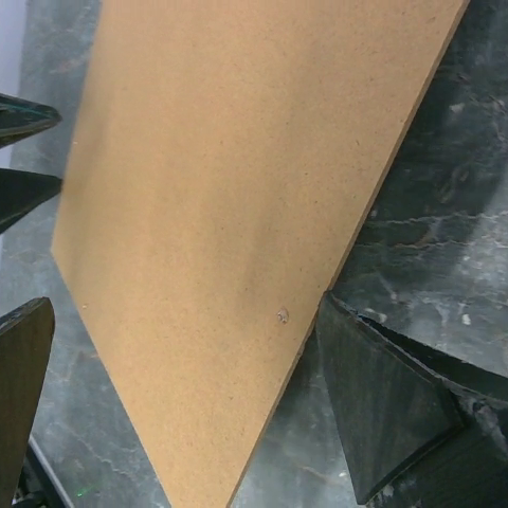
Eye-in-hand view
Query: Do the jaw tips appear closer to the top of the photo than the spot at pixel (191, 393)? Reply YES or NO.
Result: YES
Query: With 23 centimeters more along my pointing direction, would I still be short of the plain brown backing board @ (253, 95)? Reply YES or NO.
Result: NO
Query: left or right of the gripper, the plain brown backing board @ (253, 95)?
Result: Right
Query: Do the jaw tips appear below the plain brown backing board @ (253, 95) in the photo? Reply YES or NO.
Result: YES
